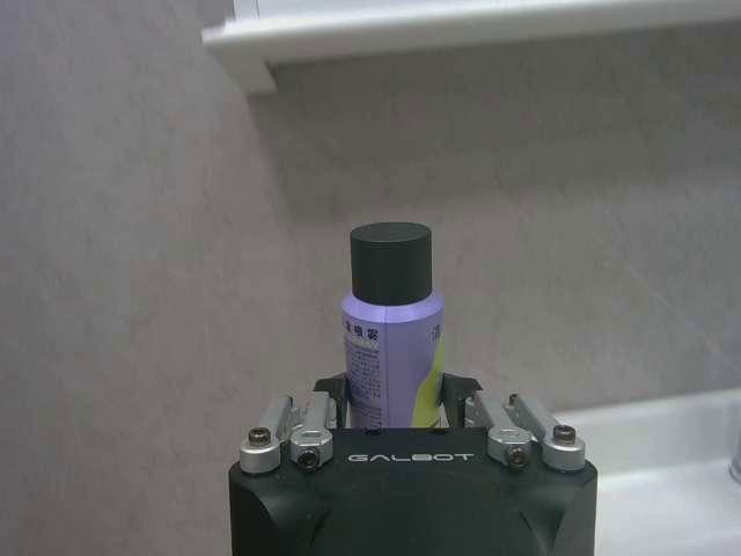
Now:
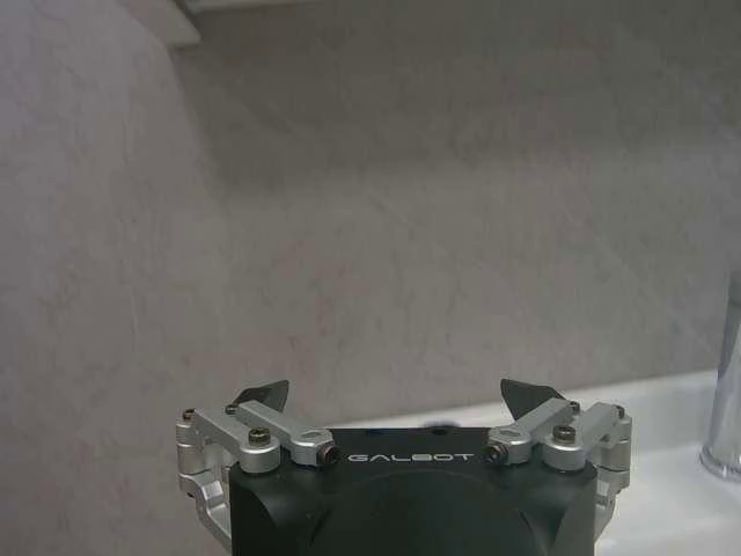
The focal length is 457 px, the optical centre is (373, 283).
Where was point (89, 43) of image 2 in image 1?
[179, 93]
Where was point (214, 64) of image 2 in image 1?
[286, 110]
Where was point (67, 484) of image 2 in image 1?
[139, 487]
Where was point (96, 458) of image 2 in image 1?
[166, 463]
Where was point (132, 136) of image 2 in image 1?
[212, 173]
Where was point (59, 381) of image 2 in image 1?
[137, 391]
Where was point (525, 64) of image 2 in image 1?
[562, 108]
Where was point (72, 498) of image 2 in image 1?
[143, 500]
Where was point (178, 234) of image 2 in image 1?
[249, 259]
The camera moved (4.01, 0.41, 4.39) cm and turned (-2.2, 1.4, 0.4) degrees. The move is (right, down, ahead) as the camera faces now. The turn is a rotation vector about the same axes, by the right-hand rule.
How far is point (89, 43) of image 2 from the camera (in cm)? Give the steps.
Match in image 1: (179, 93)
Lens distortion: small
Without the rotation = (179, 93) rotated by (2.2, -1.4, -0.4) degrees = (161, 71)
Parallax in x = 161 - 89 = 72 px
Pixels from centre = 161 - 373 = -212 px
Depth = (focal length * move right - pixels from centre * move ahead) / parallax = (457 * 4.01 - (-212) * 4.39) / 72 = (1832.57 - (-930.68)) / 72 = 2763.25 / 72 = 38.4 cm
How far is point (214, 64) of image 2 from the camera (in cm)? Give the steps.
Match in image 1: (286, 110)
Lens distortion: small
Without the rotation = (286, 110) rotated by (2.2, -1.4, -0.4) degrees = (272, 89)
Parallax in x = 272 - 214 = 58 px
Pixels from centre = 272 - 373 = -101 px
Depth = (focal length * move right - pixels from centre * move ahead) / parallax = (457 * 4.01 - (-101) * 4.39) / 58 = (1832.57 - (-443.39)) / 58 = 2275.96 / 58 = 39.2 cm
